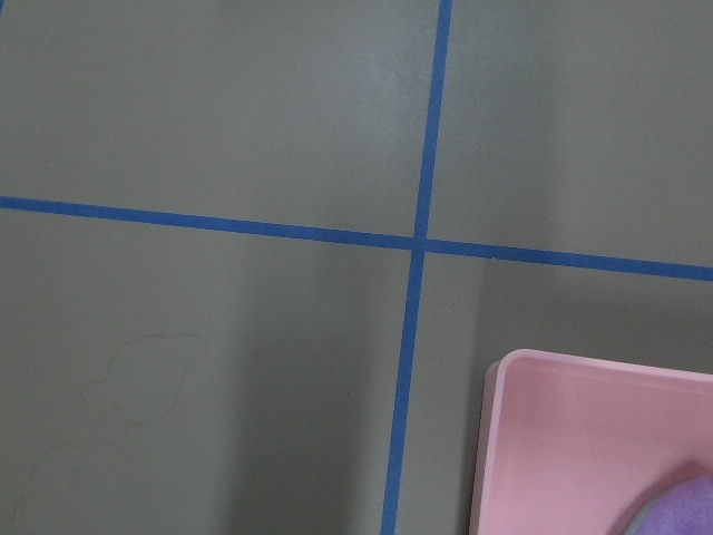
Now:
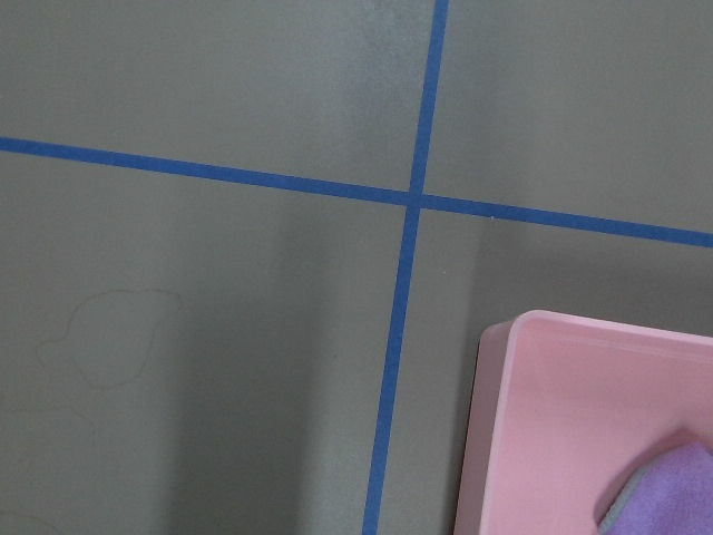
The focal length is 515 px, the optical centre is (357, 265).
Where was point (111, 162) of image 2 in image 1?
[146, 219]
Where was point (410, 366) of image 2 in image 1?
[419, 402]
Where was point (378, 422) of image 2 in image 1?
[390, 456]
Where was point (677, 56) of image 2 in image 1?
[669, 98]
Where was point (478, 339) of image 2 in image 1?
[483, 375]
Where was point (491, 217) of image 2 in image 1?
[492, 259]
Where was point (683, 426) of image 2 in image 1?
[691, 459]
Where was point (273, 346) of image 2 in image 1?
[291, 384]
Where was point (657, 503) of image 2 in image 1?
out of view
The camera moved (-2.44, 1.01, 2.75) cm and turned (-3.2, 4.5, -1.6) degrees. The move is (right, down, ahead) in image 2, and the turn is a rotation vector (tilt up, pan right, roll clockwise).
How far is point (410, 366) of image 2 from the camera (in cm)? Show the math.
In image 1: (419, 402)
Lens distortion: small
Corrected for the turn = (419, 402) rotated by (3.2, -4.5, 1.6) degrees = (374, 372)
Shift in x = 374 − 410 = -36 px
Pixels from centre = 374 − 357 = 17 px
Depth = (focal length × move right − pixels from centre × move ahead) ÷ shift = (515 × (-2.44) − 17 × 2.75) ÷ (-36) = (-1256.6 − 46.75) ÷ (-36) = -1303.35 ÷ (-36) = 36.2 cm
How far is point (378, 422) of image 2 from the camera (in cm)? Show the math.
In image 1: (390, 456)
Lens distortion: small
Corrected for the turn = (390, 456) rotated by (3.2, -4.5, 1.6) degrees = (344, 424)
Shift in x = 344 − 378 = -34 px
Pixels from centre = 344 − 357 = -13 px
Depth = (focal length × move right − pixels from centre × move ahead) ÷ shift = (515 × (-2.44) − (-13) × 2.75) ÷ (-34) = (-1256.6 − (-35.75)) ÷ (-34) = -1220.85 ÷ (-34) = 35.9 cm
